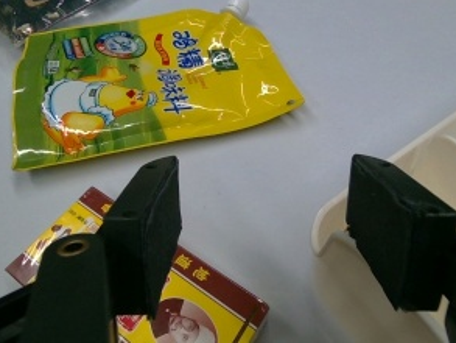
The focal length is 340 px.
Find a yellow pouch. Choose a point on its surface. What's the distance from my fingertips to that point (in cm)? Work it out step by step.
Where the fingertips would meet: at (262, 175), depth ≈ 11.2 cm
Yellow pouch: at (129, 84), depth ≈ 25.2 cm
Ahead = object depth - fingertip depth = 25.2 - 11.2 = 14.0 cm
Right of the fingertips ≈ -8.8 cm
Down from the fingertips ≈ -5.9 cm
Distance = √(ahead² + right² + down²) = √(14.0² + (-8.8)² + (-5.9)²) = 17.6 cm
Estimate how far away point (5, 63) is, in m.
0.304
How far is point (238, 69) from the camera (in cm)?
27.3
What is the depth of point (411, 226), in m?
0.069
